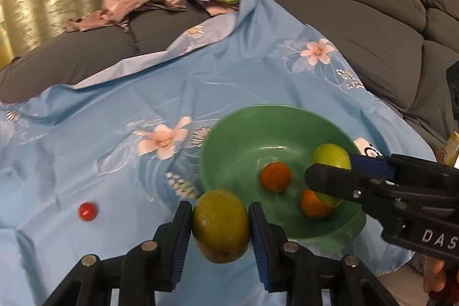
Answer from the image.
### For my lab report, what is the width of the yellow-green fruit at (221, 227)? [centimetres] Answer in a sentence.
The breadth of the yellow-green fruit at (221, 227) is about 3.0 centimetres.

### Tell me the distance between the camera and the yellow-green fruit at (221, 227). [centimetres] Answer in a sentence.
The yellow-green fruit at (221, 227) has a depth from the camera of 9.7 centimetres.

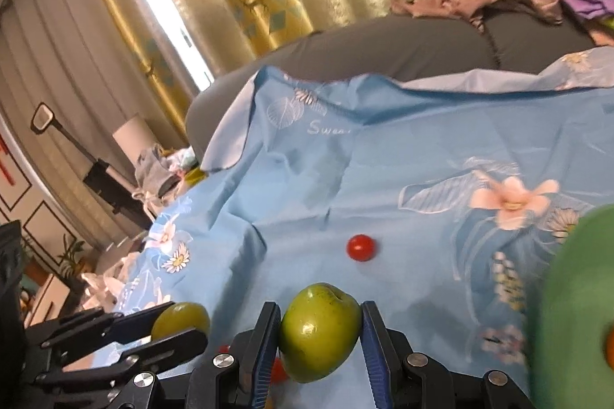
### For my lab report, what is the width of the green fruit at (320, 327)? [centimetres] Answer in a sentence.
The breadth of the green fruit at (320, 327) is about 3.1 centimetres.

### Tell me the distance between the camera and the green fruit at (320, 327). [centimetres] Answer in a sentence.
The green fruit at (320, 327) has a depth from the camera of 9.9 centimetres.

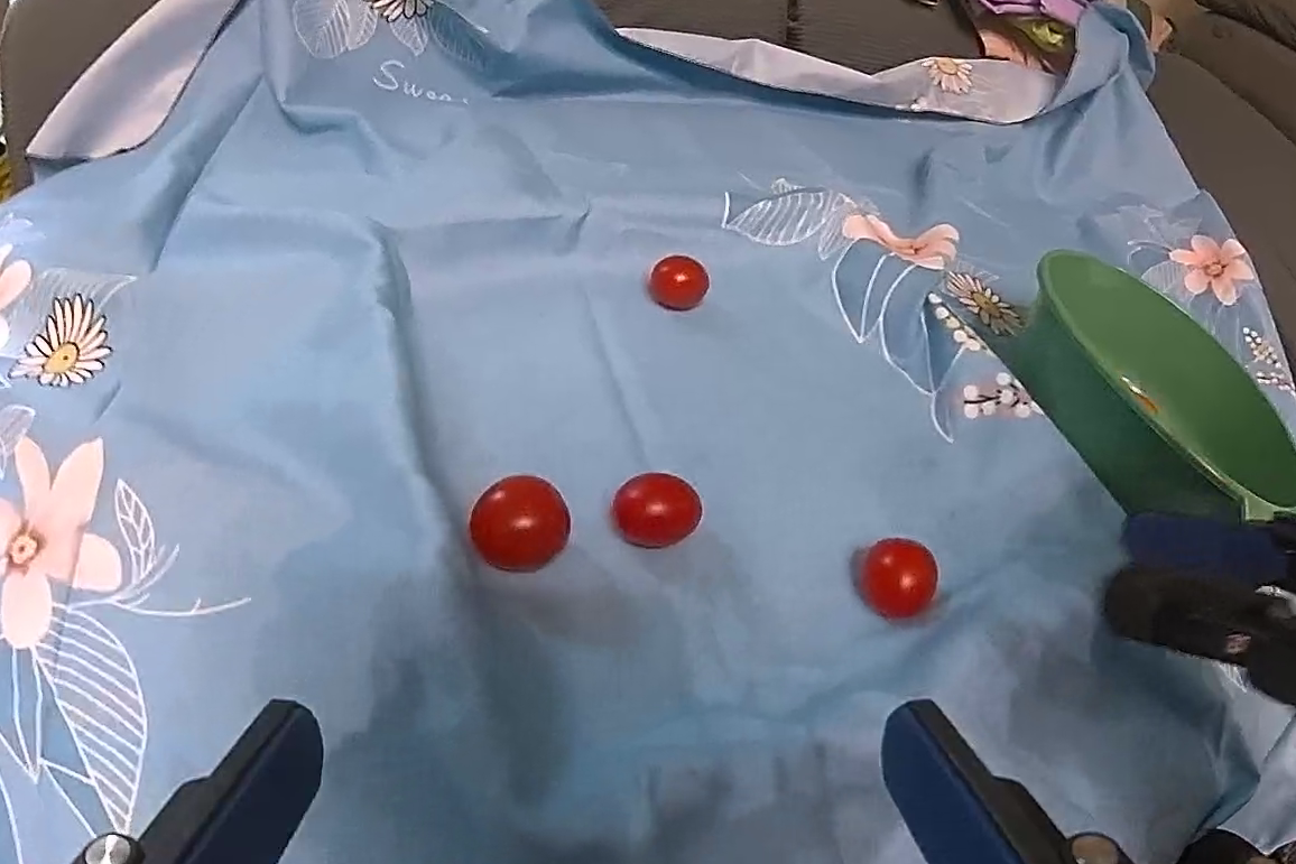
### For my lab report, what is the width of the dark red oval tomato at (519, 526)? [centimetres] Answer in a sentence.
The breadth of the dark red oval tomato at (519, 526) is about 3.2 centimetres.

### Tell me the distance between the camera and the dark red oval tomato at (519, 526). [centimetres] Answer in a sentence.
The dark red oval tomato at (519, 526) has a depth from the camera of 21.1 centimetres.

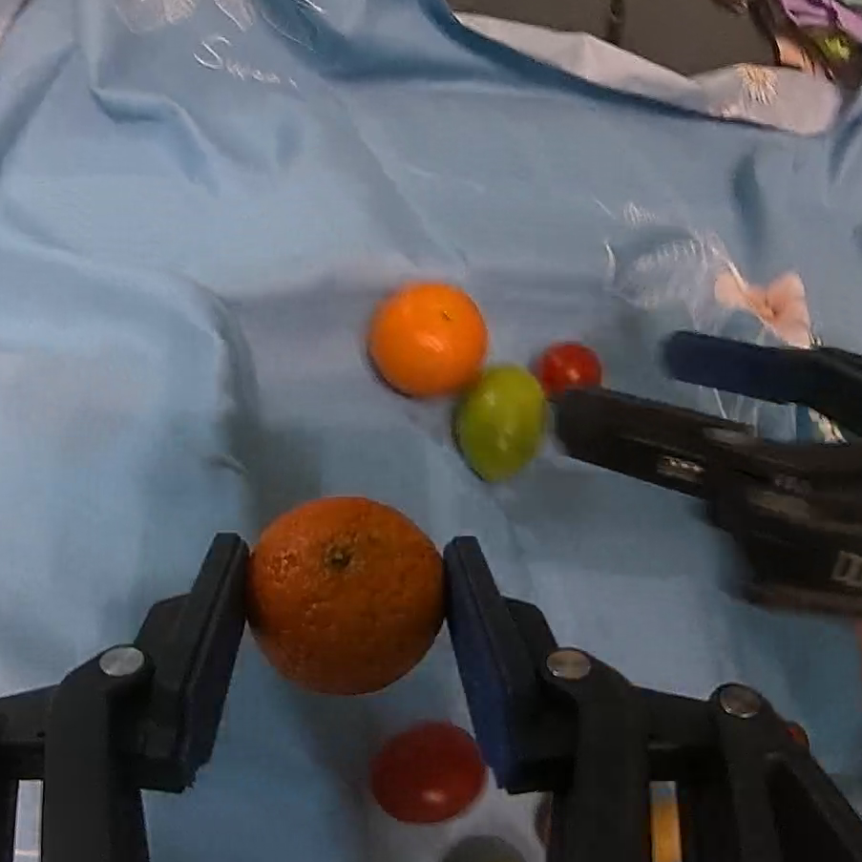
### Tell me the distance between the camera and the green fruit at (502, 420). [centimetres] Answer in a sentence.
The green fruit at (502, 420) has a depth from the camera of 20.1 centimetres.

